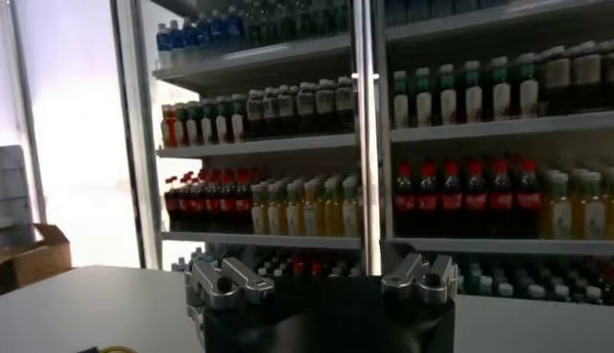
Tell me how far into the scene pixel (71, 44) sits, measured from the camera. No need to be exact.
I'd estimate 2.3 m.

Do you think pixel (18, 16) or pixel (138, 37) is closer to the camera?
Pixel (138, 37) is closest.

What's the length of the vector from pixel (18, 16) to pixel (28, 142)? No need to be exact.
Straight line: 1.0 m.

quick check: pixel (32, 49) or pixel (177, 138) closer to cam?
The nearer one is pixel (177, 138).

